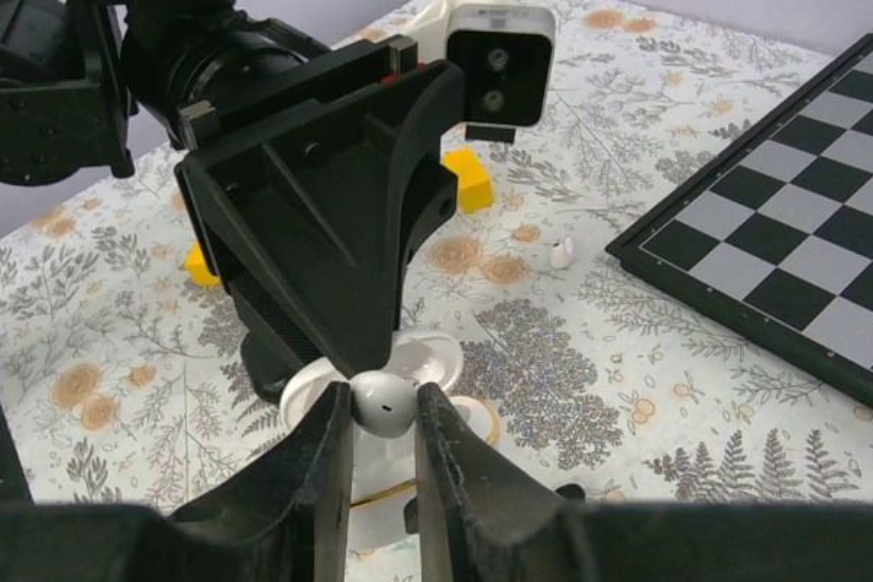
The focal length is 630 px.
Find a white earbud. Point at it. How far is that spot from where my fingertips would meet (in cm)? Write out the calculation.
Where the fingertips would meet: pixel (383, 397), depth ~ 14.9 cm
White earbud: pixel (382, 391), depth ~ 14.4 cm
Ahead = object depth - fingertip depth = 14.4 - 14.9 = -0.5 cm
Right of the fingertips ~ 0.0 cm
Down from the fingertips ~ -0.2 cm
Distance = sqrt(ahead**2 + right**2 + down**2) = sqrt((-0.5)**2 + 0.0**2 + (-0.2)**2) = 0.5 cm
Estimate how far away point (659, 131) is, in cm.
51.0
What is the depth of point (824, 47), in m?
0.53
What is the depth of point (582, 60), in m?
0.60
